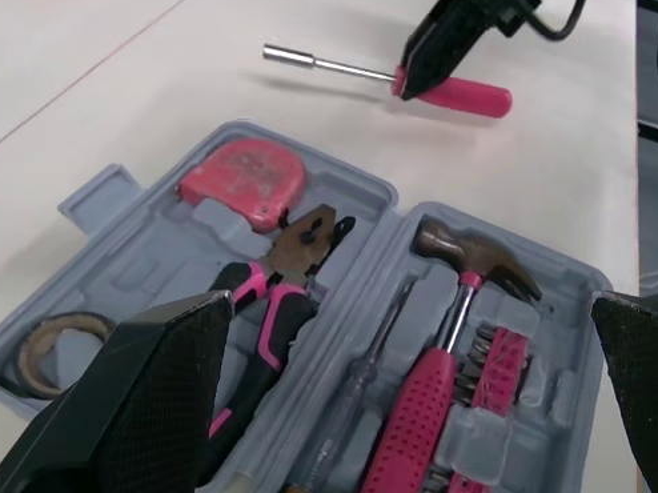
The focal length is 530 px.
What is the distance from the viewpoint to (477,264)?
0.271 metres

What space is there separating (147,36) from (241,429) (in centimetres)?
32.4

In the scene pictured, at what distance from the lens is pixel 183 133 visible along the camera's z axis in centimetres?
33.8

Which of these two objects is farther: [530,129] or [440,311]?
[530,129]

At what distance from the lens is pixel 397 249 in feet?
0.904

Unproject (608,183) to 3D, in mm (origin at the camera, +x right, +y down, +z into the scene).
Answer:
(197, -45, 354)

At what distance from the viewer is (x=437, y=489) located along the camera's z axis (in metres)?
0.203

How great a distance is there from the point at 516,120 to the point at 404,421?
0.267 metres

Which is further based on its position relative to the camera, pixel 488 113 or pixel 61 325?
pixel 488 113

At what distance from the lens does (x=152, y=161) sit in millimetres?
319

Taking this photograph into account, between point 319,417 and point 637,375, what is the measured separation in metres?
0.155

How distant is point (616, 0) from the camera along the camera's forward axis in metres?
0.565

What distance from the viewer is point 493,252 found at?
276mm

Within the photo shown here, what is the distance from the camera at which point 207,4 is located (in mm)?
452

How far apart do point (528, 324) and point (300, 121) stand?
0.199 metres

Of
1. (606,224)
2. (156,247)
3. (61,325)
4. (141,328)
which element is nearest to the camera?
(141,328)

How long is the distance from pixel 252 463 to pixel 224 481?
1.2 centimetres

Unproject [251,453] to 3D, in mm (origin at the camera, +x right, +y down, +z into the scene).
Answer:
(-31, 82, 204)

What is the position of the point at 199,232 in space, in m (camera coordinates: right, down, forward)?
(-0.067, -0.007, 0.276)

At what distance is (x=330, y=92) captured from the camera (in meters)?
0.382

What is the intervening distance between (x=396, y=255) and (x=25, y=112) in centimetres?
25.1

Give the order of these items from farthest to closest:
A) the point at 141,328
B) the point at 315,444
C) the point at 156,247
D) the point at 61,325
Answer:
the point at 156,247, the point at 61,325, the point at 315,444, the point at 141,328

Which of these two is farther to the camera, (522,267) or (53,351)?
(522,267)
